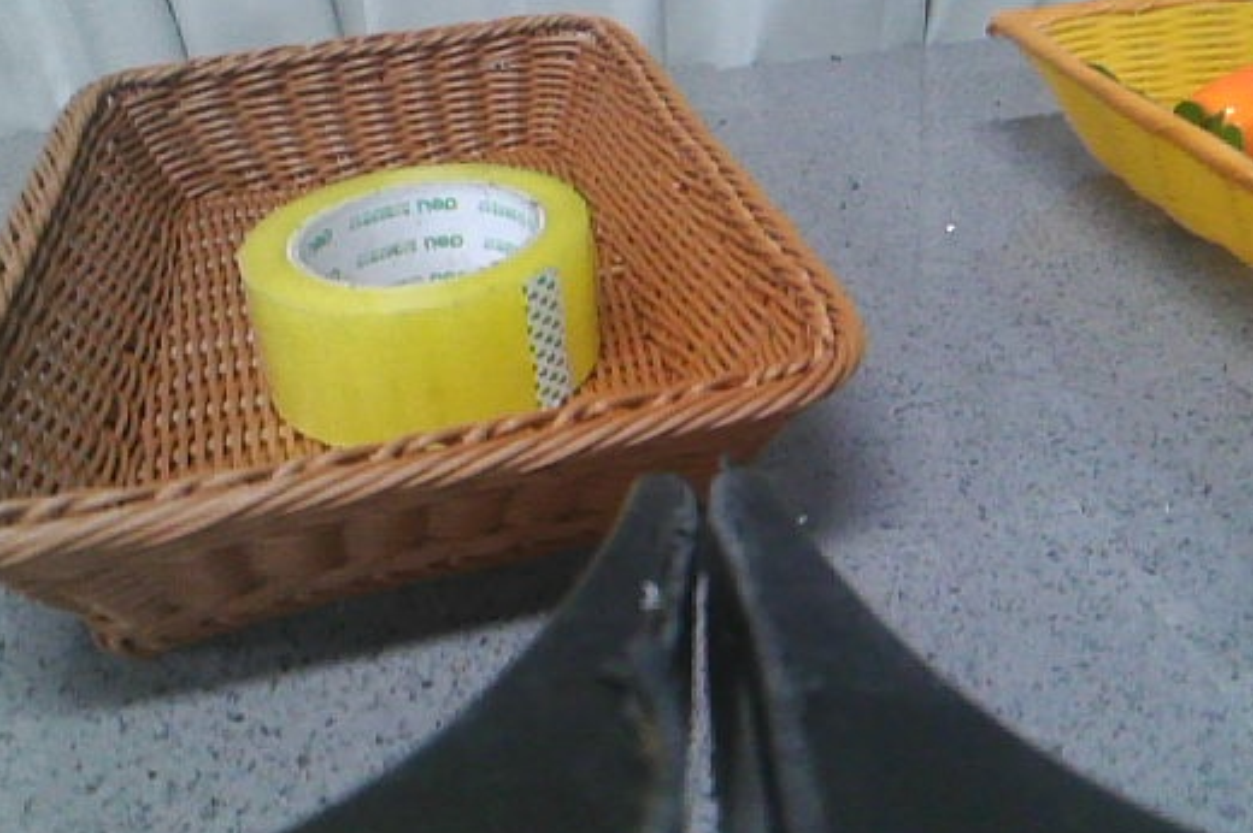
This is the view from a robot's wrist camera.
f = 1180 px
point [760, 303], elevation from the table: 5 cm
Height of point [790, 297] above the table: 6 cm
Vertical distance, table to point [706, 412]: 6 cm
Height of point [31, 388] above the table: 5 cm
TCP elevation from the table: 15 cm
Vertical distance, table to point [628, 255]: 2 cm
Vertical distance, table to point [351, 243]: 5 cm
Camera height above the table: 23 cm
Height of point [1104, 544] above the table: 0 cm
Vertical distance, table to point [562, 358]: 3 cm
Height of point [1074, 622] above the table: 0 cm
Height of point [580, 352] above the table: 3 cm
